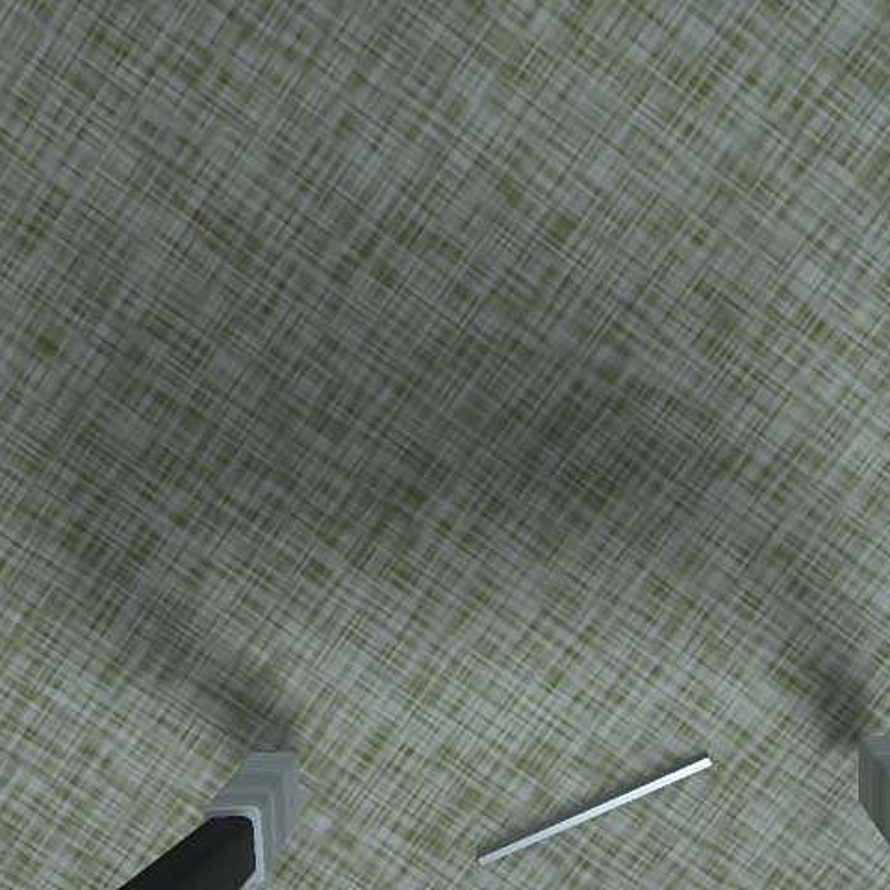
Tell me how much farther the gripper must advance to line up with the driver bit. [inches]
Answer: 0.3 inches.
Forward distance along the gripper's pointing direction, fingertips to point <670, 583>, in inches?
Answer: 0.4 inches.
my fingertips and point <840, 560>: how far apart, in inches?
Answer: 2.6 inches.
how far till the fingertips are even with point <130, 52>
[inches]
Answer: 0.2 inches.
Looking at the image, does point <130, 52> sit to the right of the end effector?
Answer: No.
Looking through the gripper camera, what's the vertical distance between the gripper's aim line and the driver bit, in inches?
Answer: Down 0.4 inches.
